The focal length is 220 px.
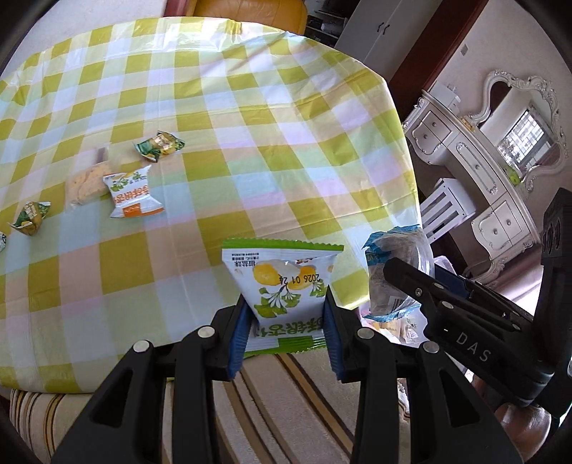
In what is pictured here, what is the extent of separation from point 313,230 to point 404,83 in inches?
62.67

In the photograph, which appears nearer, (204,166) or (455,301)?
(455,301)

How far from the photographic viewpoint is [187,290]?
179mm

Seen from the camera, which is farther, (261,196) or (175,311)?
(261,196)

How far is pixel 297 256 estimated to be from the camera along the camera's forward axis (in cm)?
9.4

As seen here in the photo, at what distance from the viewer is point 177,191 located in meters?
0.225

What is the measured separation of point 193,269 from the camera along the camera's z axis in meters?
0.190

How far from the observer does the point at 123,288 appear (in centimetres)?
15.5

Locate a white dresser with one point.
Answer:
[482, 160]

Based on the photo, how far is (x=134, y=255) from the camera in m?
0.174

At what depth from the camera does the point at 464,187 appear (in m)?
1.057

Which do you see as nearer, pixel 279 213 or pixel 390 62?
pixel 279 213

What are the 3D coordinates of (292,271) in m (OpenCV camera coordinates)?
(0.002, 0.015, 0.095)

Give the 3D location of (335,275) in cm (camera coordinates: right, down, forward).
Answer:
(5.4, 4.3, 24.1)

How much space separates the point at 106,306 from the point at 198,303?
0.297ft

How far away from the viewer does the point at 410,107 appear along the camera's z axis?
1153mm

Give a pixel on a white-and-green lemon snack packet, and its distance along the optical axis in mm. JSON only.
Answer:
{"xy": [282, 285], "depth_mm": 95}

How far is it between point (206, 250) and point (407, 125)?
1.510 m

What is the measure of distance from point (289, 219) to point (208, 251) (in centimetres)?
10.3
